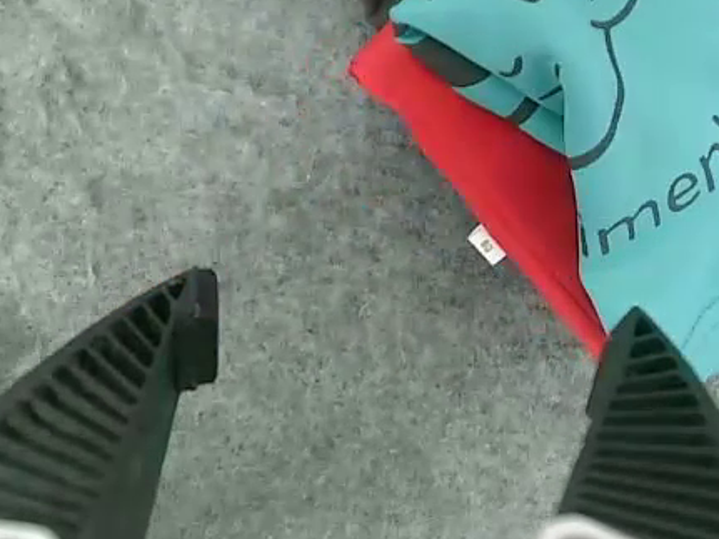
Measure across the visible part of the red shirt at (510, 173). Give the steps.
Real size: about 3.0 cm
Endpoints: (470, 208), (544, 145)
Size in pixels = sqrt((544 - 470)^2 + (208 - 145)^2) = 97 px
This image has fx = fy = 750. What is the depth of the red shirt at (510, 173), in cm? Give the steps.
Depth = focal length * real size / size in pixels = 750 * 3.0 / 97 = 23.2 cm
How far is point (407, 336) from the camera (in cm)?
29.5
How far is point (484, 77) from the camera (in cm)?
22.4
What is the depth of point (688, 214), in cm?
22.8
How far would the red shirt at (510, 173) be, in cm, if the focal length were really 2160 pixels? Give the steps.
Depth = focal length * real size / size in pixels = 2160 * 3.0 / 97 = 66.8 cm
